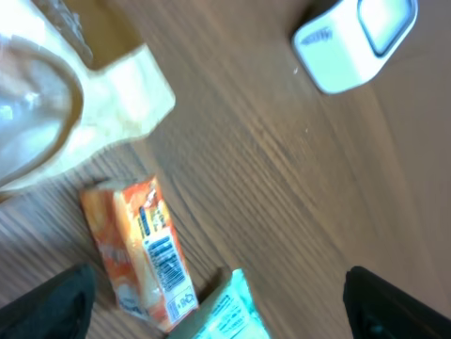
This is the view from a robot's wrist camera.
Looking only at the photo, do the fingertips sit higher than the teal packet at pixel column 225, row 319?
yes
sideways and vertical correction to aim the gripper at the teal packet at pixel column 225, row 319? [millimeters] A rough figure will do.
2 millimetres to the right, then 107 millimetres down
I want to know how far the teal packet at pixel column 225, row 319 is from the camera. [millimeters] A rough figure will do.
205 millimetres
